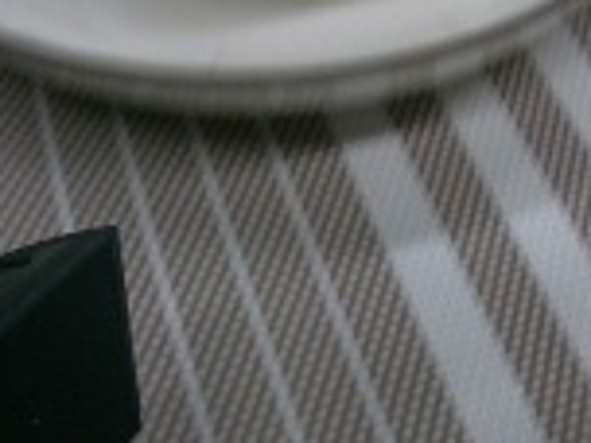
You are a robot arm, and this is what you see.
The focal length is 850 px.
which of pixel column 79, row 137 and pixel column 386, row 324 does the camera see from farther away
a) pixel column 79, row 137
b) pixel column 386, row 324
a
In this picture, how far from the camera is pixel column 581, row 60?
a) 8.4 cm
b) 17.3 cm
b
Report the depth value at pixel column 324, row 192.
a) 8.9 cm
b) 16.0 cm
b
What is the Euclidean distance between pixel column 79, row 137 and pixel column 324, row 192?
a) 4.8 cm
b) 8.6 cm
a
